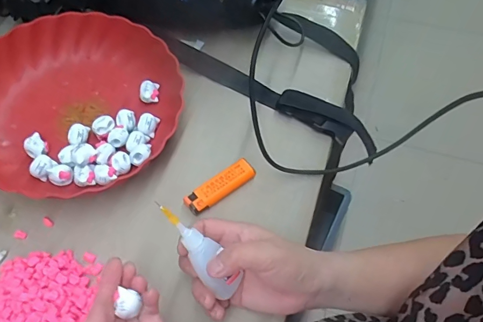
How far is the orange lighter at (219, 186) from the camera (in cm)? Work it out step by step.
Edge pixels: (188, 207), (250, 165)
Real size: about 8.0 cm
Apparent size = sqrt((250 - 188)^2 + (207 - 165)^2) = 75 px
Focal length: about 400 px
Depth = focal length * real size / apparent size = 400 * 8.0 / 75 = 42.7 cm
